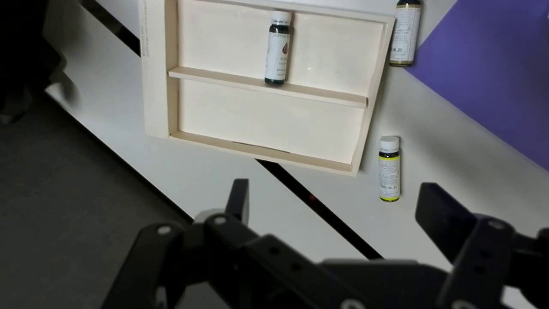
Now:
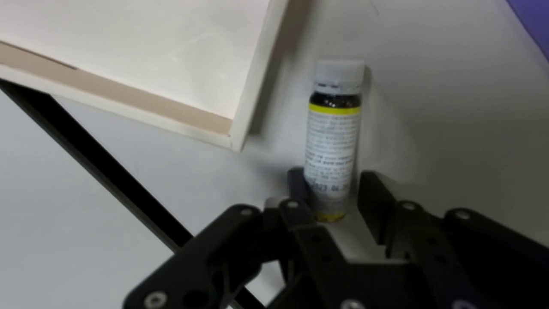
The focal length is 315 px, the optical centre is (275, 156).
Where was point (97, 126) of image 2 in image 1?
[295, 172]
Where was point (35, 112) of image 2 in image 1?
[271, 170]
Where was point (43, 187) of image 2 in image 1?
[272, 199]
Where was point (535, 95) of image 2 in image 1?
[483, 137]
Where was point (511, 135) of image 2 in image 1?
[477, 154]
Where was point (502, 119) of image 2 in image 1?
[470, 148]
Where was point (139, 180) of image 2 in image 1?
[312, 192]
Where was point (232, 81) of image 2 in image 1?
[349, 149]
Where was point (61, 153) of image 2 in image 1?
[280, 184]
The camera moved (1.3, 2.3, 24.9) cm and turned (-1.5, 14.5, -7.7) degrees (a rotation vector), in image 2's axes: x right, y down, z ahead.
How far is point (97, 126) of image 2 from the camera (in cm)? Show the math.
In image 1: (295, 172)
Lens distortion: small
Corrected for the turn = (295, 172) rotated by (1.5, -14.5, 7.7) degrees = (213, 161)
Parallax in x = 213 - 97 = 116 px
Pixels from centre = 213 - 275 = -62 px
Depth = (focal length * move right - pixels from centre * move ahead) / parallax = (315 * 1.3 - (-62) * 24.9) / 116 = (409.5 - (-1543.8)) / 116 = 1953.3 / 116 = 16.8 cm
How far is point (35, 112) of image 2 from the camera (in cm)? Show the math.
In image 1: (271, 170)
Lens distortion: small
Corrected for the turn = (271, 170) rotated by (1.5, -14.5, 7.7) degrees = (188, 156)
Parallax in x = 188 - 35 = 153 px
Pixels from centre = 188 - 275 = -87 px
Depth = (focal length * move right - pixels from centre * move ahead) / parallax = (315 * 1.3 - (-87) * 24.9) / 153 = (409.5 - (-2166.3)) / 153 = 2575.8 / 153 = 16.8 cm
